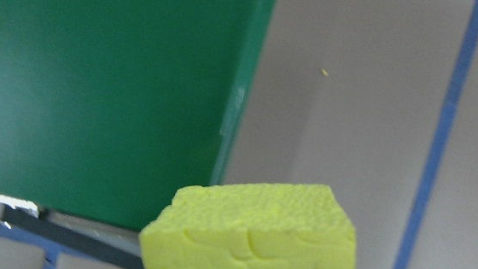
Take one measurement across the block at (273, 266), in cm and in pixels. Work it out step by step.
True size: about 5.6 cm
Edge pixels: (144, 266), (355, 266)
Apparent size = 355 - 144 = 211 px
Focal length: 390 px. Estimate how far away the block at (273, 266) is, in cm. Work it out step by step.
Depth = focal length * true size / apparent size = 390 * 5.6 / 211 = 10.4 cm
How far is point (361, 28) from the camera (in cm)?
26.0
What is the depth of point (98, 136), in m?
0.20
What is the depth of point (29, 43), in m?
0.20
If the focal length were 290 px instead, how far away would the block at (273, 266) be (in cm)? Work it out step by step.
Depth = focal length * true size / apparent size = 290 * 5.6 / 211 = 7.7 cm
